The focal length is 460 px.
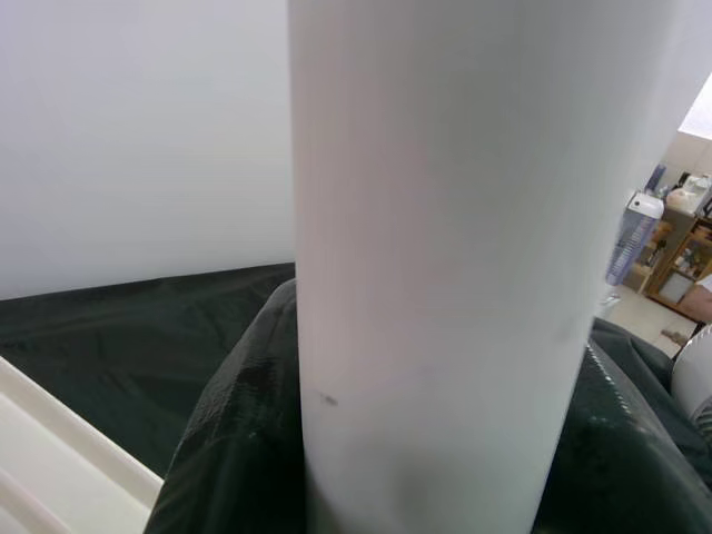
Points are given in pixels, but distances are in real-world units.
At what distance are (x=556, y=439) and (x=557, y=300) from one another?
19 mm

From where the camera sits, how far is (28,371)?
373 mm

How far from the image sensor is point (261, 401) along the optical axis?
0.059 meters

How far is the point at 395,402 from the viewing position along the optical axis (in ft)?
0.183

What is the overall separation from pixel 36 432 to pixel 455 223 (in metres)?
0.378

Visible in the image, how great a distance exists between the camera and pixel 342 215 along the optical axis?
6.0cm

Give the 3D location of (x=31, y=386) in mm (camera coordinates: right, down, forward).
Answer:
(-266, 93, 355)

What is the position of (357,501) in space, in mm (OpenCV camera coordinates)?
(-1, 30, 58)

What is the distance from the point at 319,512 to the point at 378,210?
4.2cm

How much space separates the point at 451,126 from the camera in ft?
0.169

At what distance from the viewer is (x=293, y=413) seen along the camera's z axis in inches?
2.39

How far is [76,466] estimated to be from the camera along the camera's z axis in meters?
0.299

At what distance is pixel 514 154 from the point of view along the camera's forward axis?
52 millimetres

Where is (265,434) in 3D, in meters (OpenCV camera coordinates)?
(-0.012, 0.021, 0.057)

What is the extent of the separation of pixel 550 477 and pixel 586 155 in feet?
0.140

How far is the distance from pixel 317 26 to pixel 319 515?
6.4cm

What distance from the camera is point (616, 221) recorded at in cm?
6.2

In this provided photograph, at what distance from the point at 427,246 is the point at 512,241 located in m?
0.011
